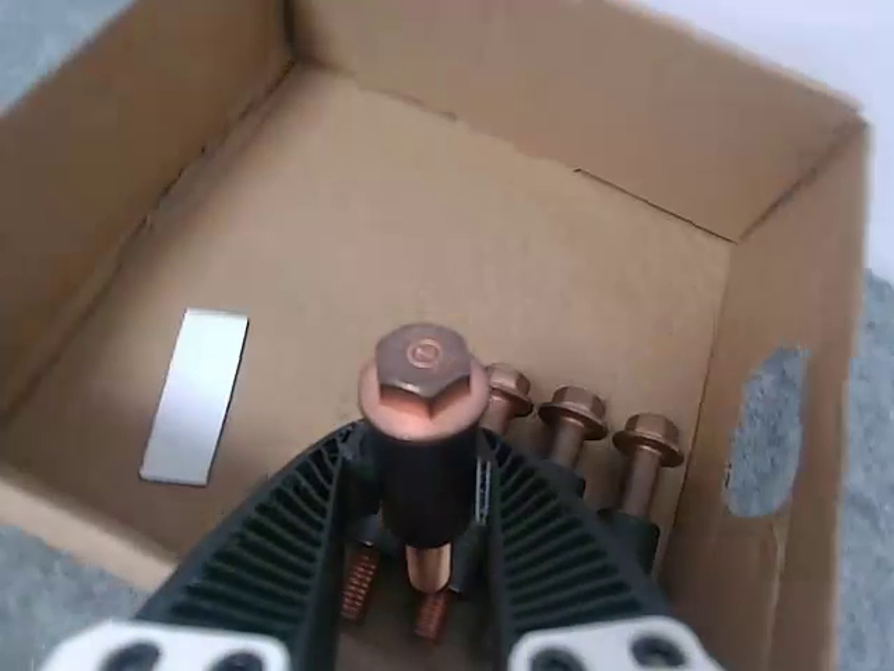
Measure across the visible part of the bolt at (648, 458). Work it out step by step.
True size ~ 2.4 cm
Edges: (645, 414), (652, 496)
Apparent size = sqrt((652 - 645)**2 + (496 - 414)**2) = 82 px
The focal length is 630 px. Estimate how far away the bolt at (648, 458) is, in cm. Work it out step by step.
Distance = focal length * true size / apparent size = 630 * 2.4 / 82 = 18.4 cm
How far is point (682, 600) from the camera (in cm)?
17.0
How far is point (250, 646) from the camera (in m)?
0.075
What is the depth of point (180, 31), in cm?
18.1
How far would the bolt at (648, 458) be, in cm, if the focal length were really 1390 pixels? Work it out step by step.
Distance = focal length * true size / apparent size = 1390 * 2.4 / 82 = 40.7 cm
